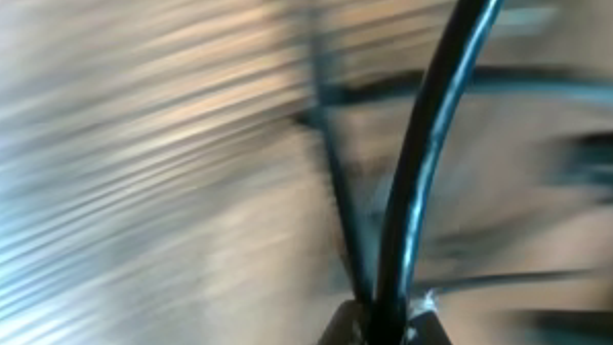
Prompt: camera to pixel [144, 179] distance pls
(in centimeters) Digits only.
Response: 13.8

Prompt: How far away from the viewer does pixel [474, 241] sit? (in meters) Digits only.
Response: 0.255

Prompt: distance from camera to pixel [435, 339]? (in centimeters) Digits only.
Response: 8.1

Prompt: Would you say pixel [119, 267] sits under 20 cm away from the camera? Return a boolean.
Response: true

